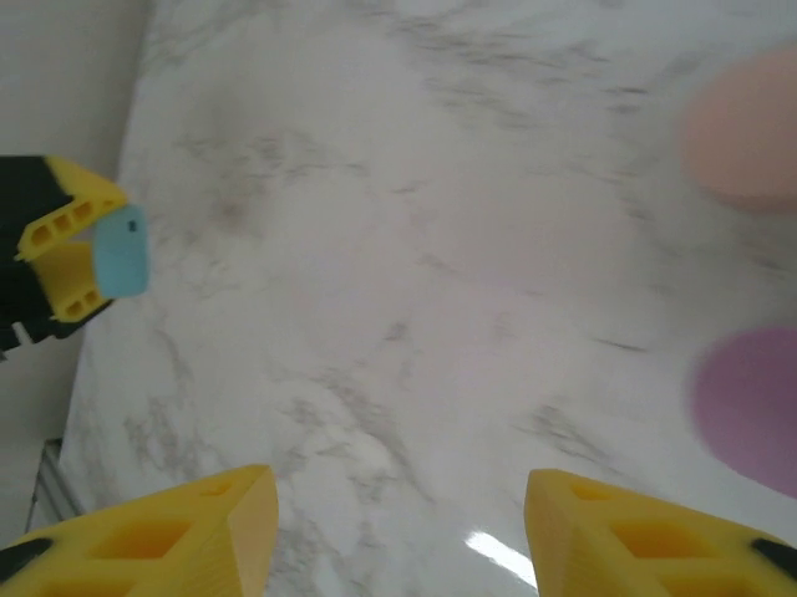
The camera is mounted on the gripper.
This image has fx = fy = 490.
**Question:** Estimate from the photo: is the pink case seen at (745, 131) within 6 centimeters of the gripper's fingertips in a straight line? Return a boolean.
**Answer:** false

**Question:** If we want the gripper farther from the purple case seen at (754, 404), do we nudge it right or left?
**Answer:** left

**Question:** Which vertical direction in the image is the purple case seen at (754, 404) from the pink case seen at (745, 131)? Answer up or down.
**Answer:** down

